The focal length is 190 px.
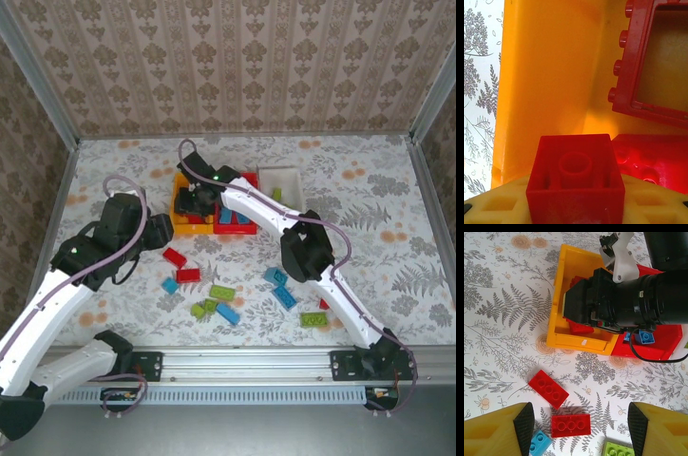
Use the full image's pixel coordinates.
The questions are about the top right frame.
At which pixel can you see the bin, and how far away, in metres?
(544,69), 0.087 metres

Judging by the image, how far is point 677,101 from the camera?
4.50 inches

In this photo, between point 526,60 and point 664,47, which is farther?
point 664,47

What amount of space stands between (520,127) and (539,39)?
0.131 feet

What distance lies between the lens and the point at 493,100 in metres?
0.199

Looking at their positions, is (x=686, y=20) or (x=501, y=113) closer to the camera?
(x=501, y=113)

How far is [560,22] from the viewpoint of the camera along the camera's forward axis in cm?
8.7

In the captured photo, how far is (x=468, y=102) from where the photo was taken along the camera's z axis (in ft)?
0.728

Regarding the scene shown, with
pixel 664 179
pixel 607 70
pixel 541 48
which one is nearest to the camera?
pixel 541 48

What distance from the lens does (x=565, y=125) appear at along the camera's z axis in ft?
0.392

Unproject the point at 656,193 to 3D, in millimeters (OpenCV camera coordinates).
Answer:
(30, 31, 69)

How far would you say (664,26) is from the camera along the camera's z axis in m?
0.111

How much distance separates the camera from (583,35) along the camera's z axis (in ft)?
0.357

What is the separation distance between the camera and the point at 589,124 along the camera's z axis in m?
0.143

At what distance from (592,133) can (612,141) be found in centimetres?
2.8

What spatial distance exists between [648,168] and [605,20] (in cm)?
9.8

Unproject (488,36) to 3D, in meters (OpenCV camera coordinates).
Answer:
(-0.092, -0.079, 0.191)

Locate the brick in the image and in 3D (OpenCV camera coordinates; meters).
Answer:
(575,179), at (0.000, 0.024, 0.064)
